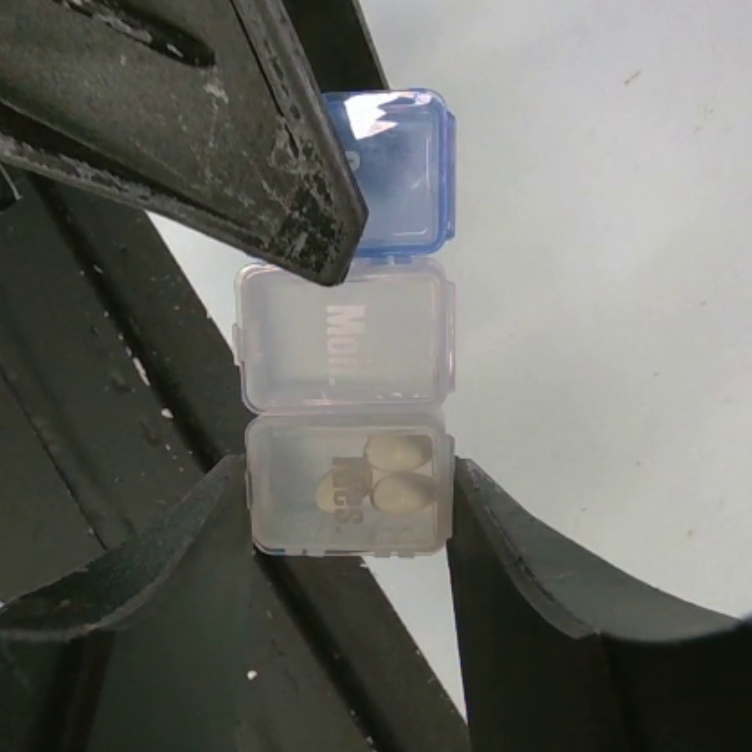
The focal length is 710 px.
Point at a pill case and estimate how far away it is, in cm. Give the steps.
Location: (394, 134)
Edge pixels: (388, 92), (396, 254)
Size in pixels = sqrt((396 - 388)**2 + (254 - 92)**2) = 162 px
Real size ~ 2.7 cm
Distance = focal length * real size / size in pixels = 710 * 2.7 / 162 = 11.8 cm
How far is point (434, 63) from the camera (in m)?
0.345
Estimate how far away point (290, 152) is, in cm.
10.4
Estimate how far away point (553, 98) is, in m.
0.341
